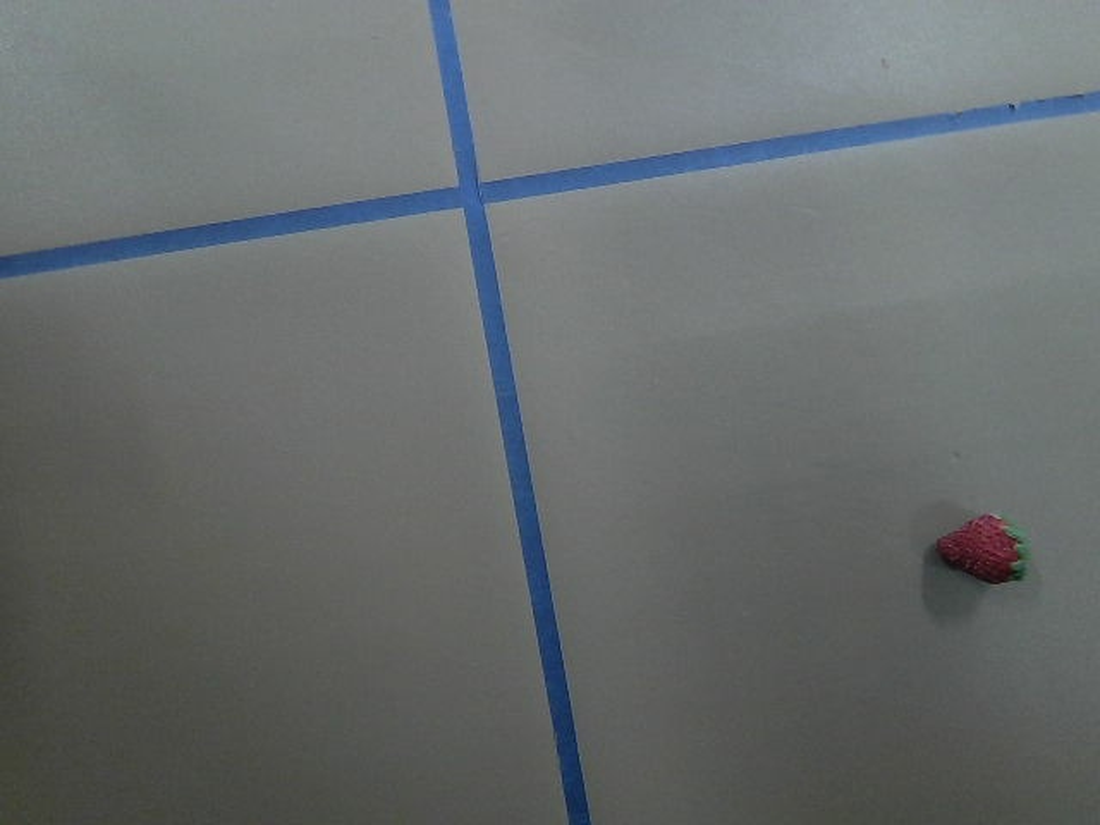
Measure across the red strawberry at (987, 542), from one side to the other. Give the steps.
True size: about 2.8 cm
Edge pixels: (973, 575), (999, 518)
Size in pixels = sqrt((999 - 973)^2 + (575 - 518)^2) = 63 px
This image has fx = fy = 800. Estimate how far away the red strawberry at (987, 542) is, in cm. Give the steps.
Depth = focal length * true size / size in pixels = 800 * 2.8 / 63 = 35.6 cm
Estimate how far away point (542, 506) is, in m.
0.368
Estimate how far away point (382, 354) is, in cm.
36.6
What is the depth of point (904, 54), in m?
0.383
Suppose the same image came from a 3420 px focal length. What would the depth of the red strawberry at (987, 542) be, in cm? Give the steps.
Depth = focal length * true size / size in pixels = 3420 * 2.8 / 63 = 152.0 cm
